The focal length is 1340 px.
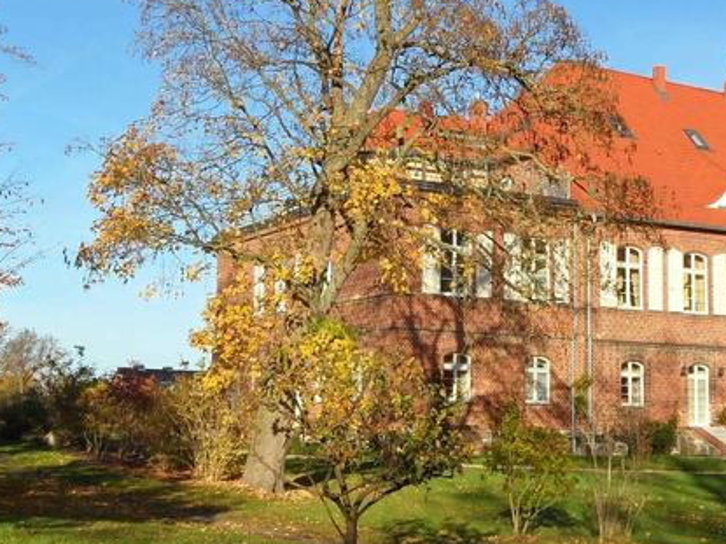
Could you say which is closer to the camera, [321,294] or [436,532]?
[436,532]

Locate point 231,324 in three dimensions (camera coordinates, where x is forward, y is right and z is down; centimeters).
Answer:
(1271, -123, 50)

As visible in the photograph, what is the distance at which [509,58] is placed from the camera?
20075mm

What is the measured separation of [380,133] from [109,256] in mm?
4828

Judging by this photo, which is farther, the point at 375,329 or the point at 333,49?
the point at 375,329

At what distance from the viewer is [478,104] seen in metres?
20.6

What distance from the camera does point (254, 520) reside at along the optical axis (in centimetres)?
1671

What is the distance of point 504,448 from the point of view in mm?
14368

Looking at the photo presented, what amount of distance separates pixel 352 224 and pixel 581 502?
5.44 metres

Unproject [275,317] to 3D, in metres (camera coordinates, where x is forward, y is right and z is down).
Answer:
(14.71, -0.95, 0.50)

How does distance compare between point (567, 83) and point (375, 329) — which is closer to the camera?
point (567, 83)

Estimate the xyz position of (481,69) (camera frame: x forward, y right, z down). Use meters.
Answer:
(20.06, 1.79, -3.04)

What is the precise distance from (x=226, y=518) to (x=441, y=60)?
7.75 metres

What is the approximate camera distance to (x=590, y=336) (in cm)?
3066

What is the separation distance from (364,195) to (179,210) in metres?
3.02

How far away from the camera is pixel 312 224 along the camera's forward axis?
2092 cm

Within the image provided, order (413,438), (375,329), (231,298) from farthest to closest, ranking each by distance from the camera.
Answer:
(375,329) > (231,298) > (413,438)

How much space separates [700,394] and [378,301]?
8.78m

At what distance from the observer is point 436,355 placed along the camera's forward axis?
29.7 m

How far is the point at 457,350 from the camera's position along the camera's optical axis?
29.9 metres

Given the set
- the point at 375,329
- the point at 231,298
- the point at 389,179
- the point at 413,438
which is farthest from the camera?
the point at 375,329

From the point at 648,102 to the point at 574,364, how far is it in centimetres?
1032

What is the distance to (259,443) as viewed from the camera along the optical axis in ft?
68.2
